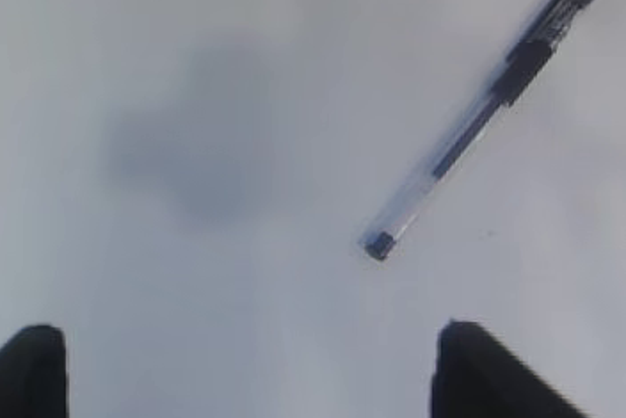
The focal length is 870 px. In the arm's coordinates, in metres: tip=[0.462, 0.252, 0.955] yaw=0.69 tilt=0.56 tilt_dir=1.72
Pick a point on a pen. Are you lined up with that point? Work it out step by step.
Pen: at (545, 34)
Where the gripper would land: (72, 303)
Error right in the image: about 0.184 m
Error up in the image: about 0.107 m
Image right, in the arm's axes = (cos(yaw), sin(yaw)) = (cos(0.69), sin(0.69)) = (0.771, 0.637)
Image up, in the arm's axes = (-sin(yaw), cos(yaw)) = (-0.637, 0.771)
Move = error right * image right + error up * image up = 0.184 * (0.771, 0.637) + 0.107 * (-0.637, 0.771) = (0.074, 0.200) m
Goal = tip + move = (0.462, 0.252) + (0.074, 0.200) = (0.536, 0.452) m
Length of the move = sqrt(0.074^2 + 0.200^2) = 0.213 m
Lined up (within 0.02 m)? 0.213 >= 0.02, so no
